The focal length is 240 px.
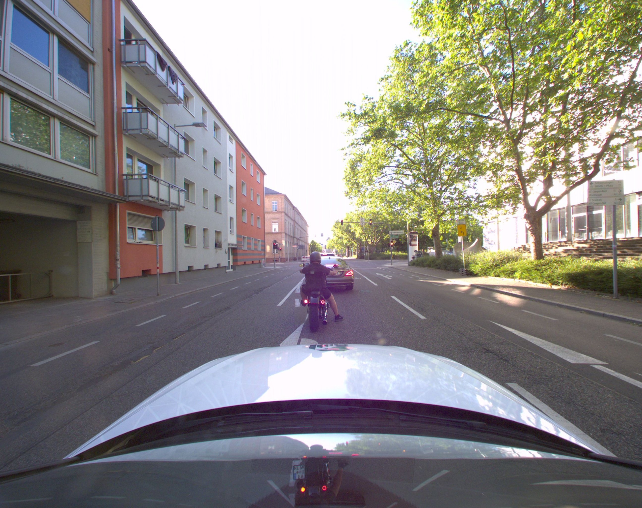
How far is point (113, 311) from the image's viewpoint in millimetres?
7217

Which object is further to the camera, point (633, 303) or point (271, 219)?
point (271, 219)

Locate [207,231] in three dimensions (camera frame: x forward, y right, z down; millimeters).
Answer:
(17045, -8382, -1486)

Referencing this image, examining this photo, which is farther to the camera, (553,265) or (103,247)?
(553,265)

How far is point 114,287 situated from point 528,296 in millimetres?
15349

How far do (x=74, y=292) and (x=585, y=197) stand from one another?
1765 centimetres

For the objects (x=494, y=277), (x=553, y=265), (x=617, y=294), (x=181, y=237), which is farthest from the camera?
(x=181, y=237)

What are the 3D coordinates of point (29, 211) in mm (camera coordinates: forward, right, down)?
(7435, -9170, -1265)

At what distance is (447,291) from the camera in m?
9.55

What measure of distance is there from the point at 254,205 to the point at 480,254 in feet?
73.6

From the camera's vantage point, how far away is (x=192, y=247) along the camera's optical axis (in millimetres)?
14984

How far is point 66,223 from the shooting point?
9.07 meters

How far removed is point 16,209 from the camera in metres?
7.16

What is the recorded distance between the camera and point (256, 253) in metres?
28.2

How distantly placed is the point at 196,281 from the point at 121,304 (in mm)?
6497

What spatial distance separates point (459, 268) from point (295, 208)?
50.7m

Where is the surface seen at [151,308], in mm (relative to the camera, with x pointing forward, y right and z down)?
(7593, -5502, 1753)

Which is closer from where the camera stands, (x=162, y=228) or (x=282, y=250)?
(x=162, y=228)

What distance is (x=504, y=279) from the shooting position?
11797 mm

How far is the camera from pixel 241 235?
917 inches

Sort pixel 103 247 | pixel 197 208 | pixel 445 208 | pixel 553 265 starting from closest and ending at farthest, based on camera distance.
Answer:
pixel 103 247 → pixel 553 265 → pixel 197 208 → pixel 445 208

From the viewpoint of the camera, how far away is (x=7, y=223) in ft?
29.8

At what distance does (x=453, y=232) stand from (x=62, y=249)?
24.7 m
